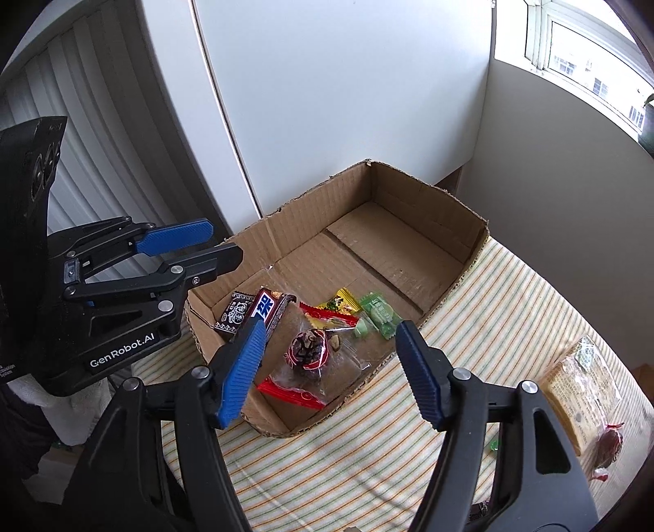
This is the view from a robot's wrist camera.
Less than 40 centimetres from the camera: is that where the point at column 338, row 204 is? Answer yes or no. Yes
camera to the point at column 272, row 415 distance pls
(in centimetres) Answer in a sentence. Looking through the camera, the point at column 272, row 415 is about 17.1 centimetres away.
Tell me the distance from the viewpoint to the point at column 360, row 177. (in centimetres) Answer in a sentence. Measured from the camera, the point at column 360, row 177 is 28.6 centimetres away.
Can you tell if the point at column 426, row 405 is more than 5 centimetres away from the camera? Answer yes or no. Yes
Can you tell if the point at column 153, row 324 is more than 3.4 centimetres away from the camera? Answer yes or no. Yes
